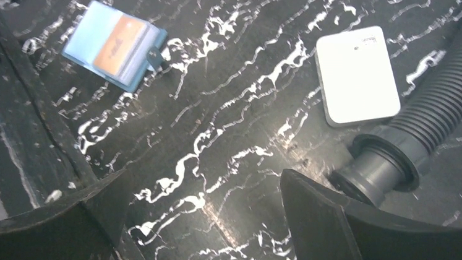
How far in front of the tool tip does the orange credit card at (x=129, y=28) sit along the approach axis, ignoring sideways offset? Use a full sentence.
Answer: To be level with the orange credit card at (x=129, y=28), the gripper must still advance 29.3 cm.
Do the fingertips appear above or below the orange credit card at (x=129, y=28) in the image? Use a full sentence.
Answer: The fingertips appear below the orange credit card at (x=129, y=28) in the image.
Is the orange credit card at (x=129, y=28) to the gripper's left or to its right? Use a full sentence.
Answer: Compared with the jaws, the orange credit card at (x=129, y=28) is off to the left.
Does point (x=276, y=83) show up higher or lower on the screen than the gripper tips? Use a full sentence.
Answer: Point (x=276, y=83) is higher in the photo.
